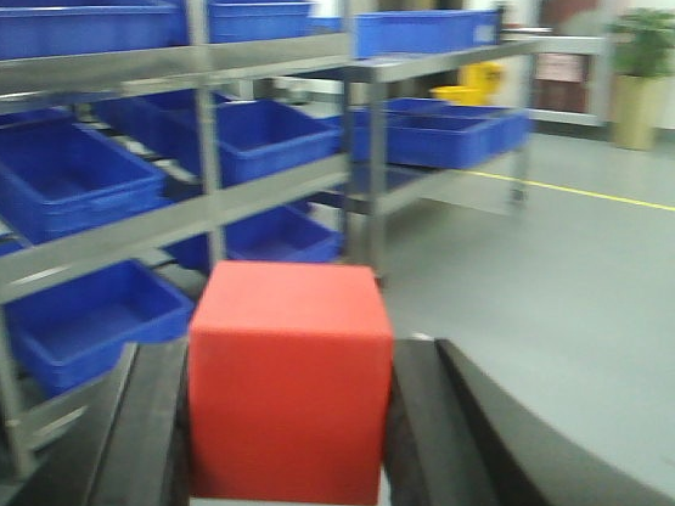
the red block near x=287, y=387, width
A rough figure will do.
3 cm

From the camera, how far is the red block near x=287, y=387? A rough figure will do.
10 cm

